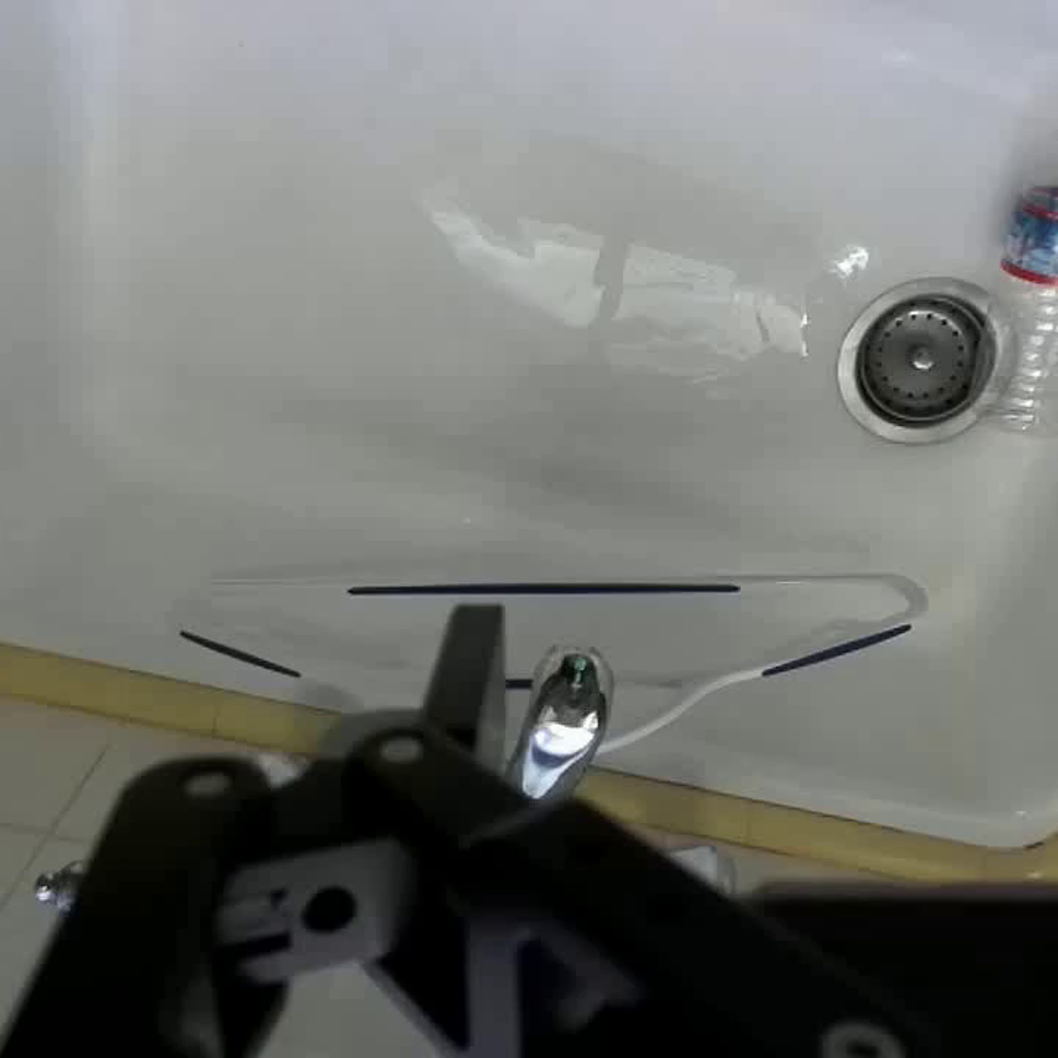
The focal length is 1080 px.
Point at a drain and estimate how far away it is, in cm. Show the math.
Position in the image: (919, 354)
Edges: (897, 439), (940, 279)
Size in pixels = √((940 − 897)² + (439 − 279)²) = 166 px
Real size ≈ 10.8 cm
Distance = focal length × real size ÷ size in pixels = 1080 × 10.8 ÷ 166 = 70.3 cm
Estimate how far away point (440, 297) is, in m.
0.691
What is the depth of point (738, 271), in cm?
67.4
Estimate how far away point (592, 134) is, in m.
0.637
